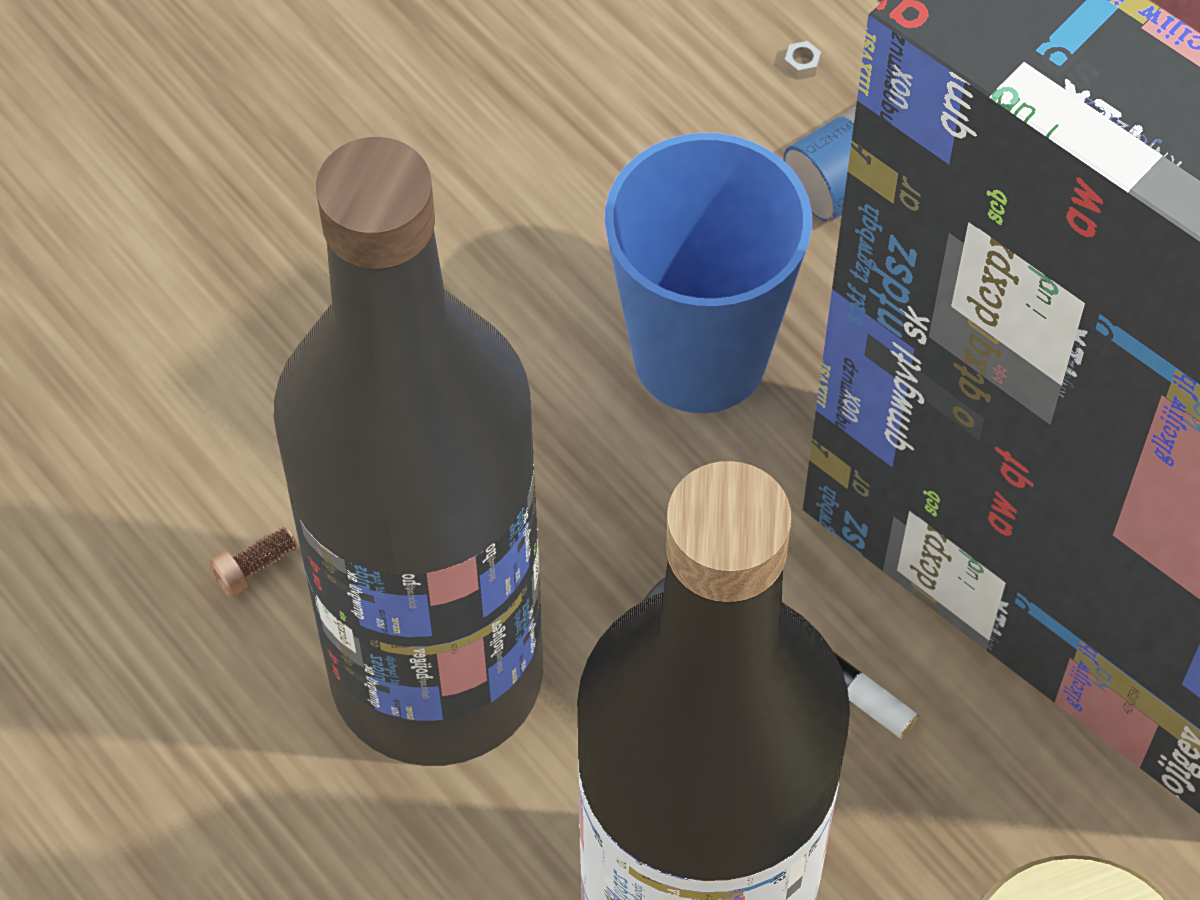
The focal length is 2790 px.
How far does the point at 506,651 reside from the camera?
2.990ft

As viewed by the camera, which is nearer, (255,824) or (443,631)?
(443,631)

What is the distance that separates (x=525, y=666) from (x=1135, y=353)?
0.256 metres

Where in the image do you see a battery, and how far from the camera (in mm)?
[877,701], 967 mm

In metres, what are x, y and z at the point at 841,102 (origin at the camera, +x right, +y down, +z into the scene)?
(0.096, -0.138, 1.103)

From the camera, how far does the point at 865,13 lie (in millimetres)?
1124

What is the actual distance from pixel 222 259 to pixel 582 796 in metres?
0.342

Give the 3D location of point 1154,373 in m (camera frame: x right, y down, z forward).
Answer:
(0.156, -0.022, 0.783)

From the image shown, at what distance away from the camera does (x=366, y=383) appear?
0.775m

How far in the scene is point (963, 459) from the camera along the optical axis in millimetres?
899

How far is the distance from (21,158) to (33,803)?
271 mm

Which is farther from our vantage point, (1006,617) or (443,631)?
(1006,617)

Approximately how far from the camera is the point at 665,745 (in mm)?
741

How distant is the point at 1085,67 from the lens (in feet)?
2.459

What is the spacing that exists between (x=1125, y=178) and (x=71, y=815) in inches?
17.27

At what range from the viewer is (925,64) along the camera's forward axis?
0.756 metres

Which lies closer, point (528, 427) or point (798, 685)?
point (798, 685)

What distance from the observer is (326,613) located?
0.891 metres
